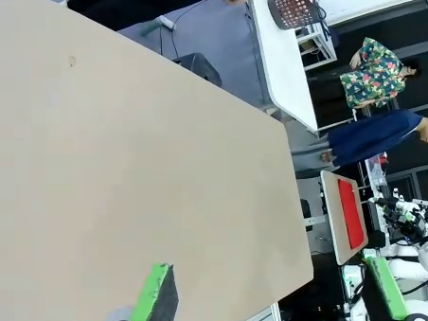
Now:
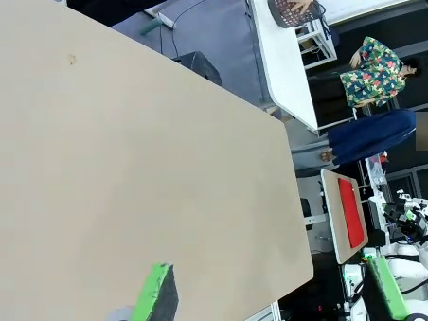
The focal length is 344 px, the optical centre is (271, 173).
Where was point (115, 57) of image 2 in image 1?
[116, 58]
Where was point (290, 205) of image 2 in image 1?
[290, 206]
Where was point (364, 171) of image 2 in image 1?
[363, 172]
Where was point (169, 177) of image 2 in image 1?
[170, 178]
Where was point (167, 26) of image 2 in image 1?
[166, 27]
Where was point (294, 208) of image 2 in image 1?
[294, 210]
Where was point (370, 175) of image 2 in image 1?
[370, 176]
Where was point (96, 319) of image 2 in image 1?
[96, 319]
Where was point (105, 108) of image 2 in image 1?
[106, 109]
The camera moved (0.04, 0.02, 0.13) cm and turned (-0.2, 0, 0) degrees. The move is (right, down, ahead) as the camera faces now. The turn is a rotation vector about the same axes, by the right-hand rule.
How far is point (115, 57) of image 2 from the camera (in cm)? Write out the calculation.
Same point in image 1: (116, 58)
Lens distortion: too large to triangulate
Depth ≈ 55.2 cm
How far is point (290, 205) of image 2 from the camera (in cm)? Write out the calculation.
Same point in image 1: (290, 206)
Lens distortion: small
Without the rotation = (290, 206) rotated by (0.2, 0, 0) degrees = (290, 205)
Disparity in x = 290 - 290 = 0 px, too small to triangulate
Depth ≈ 115.4 cm
